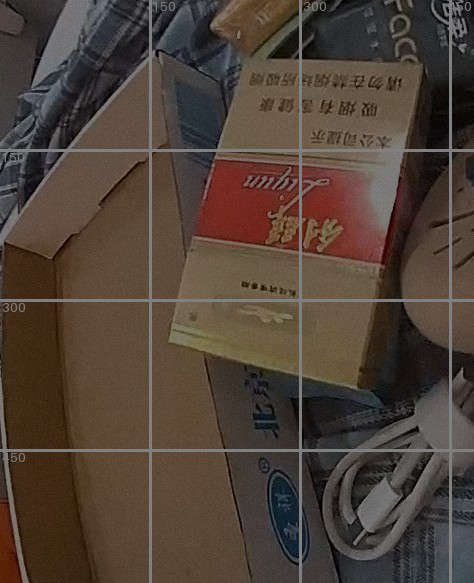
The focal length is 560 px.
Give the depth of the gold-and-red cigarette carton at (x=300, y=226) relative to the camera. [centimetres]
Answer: About 13.3 centimetres
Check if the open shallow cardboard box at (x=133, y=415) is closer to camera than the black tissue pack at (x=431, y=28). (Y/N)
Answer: N
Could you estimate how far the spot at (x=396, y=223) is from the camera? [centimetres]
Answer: About 12.4 centimetres
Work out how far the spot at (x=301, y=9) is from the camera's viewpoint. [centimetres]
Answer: About 19.4 centimetres
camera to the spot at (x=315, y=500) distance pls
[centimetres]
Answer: About 18.1 centimetres
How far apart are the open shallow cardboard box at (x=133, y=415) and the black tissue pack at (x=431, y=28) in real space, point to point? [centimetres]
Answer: About 21.9 centimetres
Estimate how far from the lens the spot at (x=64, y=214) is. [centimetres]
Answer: About 33.6 centimetres
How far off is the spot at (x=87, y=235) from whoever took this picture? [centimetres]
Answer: About 34.3 centimetres
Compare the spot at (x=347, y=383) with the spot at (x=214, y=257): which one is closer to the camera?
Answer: The spot at (x=347, y=383)
